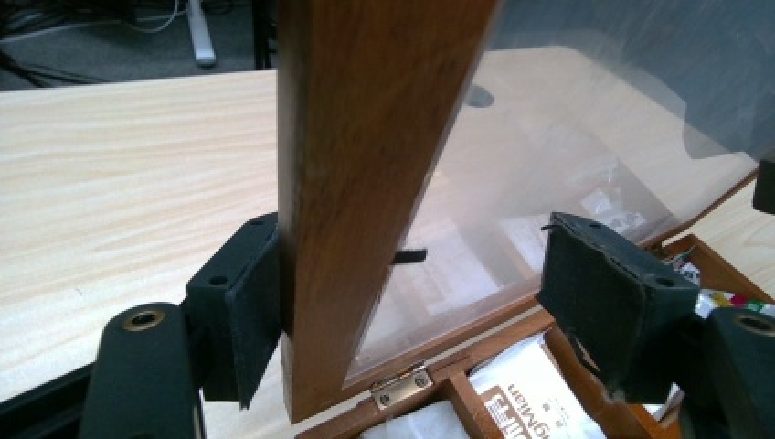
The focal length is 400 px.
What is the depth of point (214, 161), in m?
0.29
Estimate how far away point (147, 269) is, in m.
0.22
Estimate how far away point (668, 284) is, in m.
0.07
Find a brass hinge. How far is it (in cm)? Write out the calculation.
Pixel: (399, 386)
Edge pixels: (375, 398), (427, 372)
Size in the image = sqrt((427 - 375)^2 + (398 - 372)^2) = 58 px
Real size: about 2.3 cm
Depth = focal length * real size / size in the image = 400 * 2.3 / 58 = 15.9 cm
